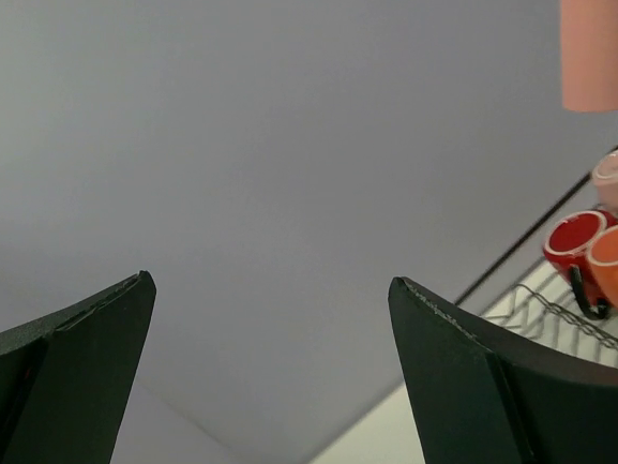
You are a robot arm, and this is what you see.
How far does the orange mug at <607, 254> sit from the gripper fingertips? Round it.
Approximately 42 cm.
